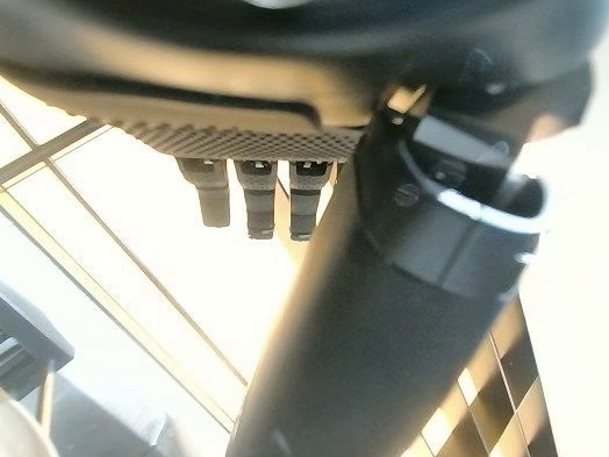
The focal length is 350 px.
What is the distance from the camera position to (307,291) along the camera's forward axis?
0.201 ft

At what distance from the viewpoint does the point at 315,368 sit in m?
0.061

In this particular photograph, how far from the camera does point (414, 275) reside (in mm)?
52

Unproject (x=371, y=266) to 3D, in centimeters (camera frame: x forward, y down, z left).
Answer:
(5.4, 0.6, -1.0)

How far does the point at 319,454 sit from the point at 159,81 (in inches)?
2.74

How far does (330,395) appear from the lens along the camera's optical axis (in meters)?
0.061

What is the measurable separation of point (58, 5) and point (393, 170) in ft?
0.149

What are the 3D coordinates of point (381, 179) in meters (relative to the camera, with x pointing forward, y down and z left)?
(0.054, -0.007, -0.012)

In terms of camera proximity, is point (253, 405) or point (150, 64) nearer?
point (150, 64)

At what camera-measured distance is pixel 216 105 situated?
0.056 m

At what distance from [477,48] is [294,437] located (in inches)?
2.78

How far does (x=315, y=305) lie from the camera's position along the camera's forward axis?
60 millimetres

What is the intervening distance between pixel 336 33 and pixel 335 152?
3.4 centimetres

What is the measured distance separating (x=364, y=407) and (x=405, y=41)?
57 mm

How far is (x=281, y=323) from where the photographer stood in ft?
0.217

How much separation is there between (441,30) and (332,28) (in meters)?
0.013

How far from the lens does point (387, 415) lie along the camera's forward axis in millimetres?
61

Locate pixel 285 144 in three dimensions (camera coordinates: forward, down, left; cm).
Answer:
(7.4, -1.7, 0.4)

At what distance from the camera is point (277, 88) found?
0.053 m
